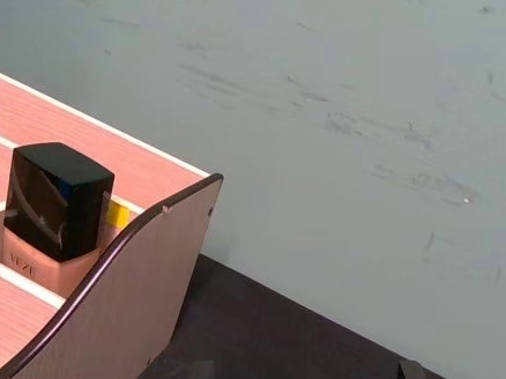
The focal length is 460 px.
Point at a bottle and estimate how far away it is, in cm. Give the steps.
Location: (60, 190)
Edge pixels: (6, 208), (101, 227)
Size in the image = √((101 - 6)² + (227 - 208)²) = 97 px
True size ≈ 4.1 cm
Depth = focal length × true size / size in the image = 460 × 4.1 / 97 = 19.4 cm
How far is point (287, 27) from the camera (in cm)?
36.2
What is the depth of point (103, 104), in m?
0.436
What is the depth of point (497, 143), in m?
0.344
